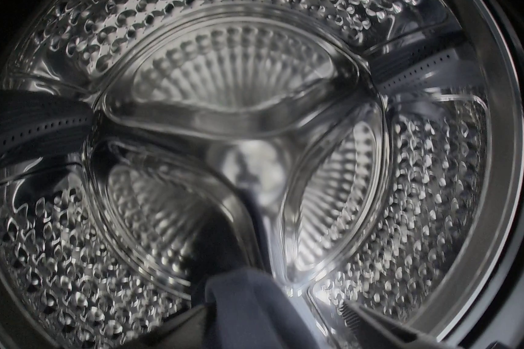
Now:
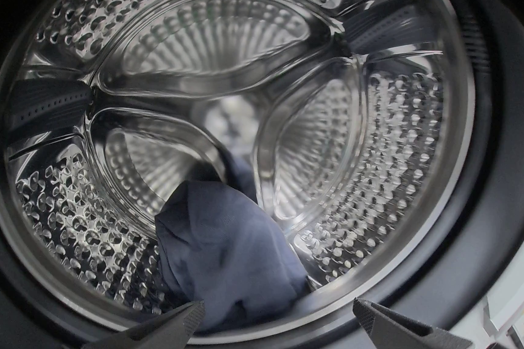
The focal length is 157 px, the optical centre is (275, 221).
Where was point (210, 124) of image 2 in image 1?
[228, 169]
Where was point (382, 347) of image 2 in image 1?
on the gripper
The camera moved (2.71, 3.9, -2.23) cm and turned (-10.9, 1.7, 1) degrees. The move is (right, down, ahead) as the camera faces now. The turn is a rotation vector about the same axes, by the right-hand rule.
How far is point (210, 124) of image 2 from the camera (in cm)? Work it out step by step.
Same point in image 1: (228, 169)
Lens distortion: too large to triangulate
Depth ≈ 19.0 cm
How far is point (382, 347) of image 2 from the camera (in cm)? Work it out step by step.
Same point in image 1: it moves with the camera, so can't triangulate
Depth ≈ 5.5 cm
